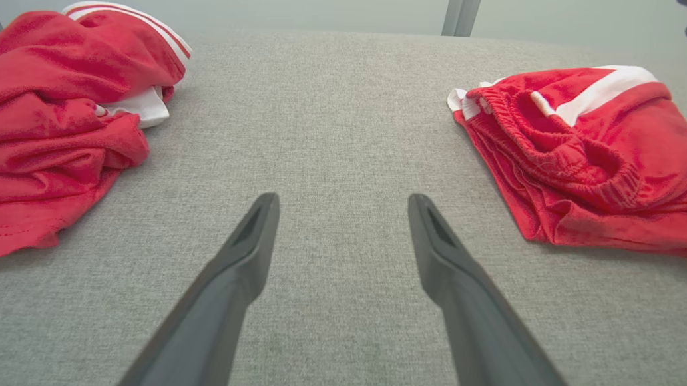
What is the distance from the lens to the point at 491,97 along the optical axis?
0.737 ft

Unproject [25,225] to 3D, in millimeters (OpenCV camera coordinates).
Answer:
(-165, 17, 159)

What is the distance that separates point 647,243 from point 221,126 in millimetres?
281

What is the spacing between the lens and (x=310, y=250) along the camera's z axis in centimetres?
17.9

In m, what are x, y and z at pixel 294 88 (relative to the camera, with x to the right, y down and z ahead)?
(-0.044, -0.094, 0.288)

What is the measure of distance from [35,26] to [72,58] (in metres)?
0.041

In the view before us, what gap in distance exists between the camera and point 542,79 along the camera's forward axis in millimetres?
245

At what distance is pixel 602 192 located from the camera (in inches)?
6.83

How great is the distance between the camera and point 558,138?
193 mm

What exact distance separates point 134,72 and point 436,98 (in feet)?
0.763

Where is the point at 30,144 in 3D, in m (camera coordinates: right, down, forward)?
(-0.167, -0.026, 0.161)

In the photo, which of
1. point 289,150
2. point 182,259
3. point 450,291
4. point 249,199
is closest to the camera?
point 450,291

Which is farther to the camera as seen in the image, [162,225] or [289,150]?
[289,150]

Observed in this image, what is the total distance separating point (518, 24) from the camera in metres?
0.736

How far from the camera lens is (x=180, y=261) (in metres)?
0.170

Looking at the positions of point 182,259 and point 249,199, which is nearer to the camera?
point 182,259

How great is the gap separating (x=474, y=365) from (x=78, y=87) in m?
0.233

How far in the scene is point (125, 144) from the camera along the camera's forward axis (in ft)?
0.607

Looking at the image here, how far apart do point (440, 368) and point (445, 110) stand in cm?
19.8

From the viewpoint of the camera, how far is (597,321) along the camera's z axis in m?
0.167

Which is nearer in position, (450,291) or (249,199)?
(450,291)

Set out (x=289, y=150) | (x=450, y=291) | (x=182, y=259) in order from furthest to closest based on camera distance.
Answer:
(x=289, y=150) → (x=182, y=259) → (x=450, y=291)

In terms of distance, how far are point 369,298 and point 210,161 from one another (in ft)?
0.454
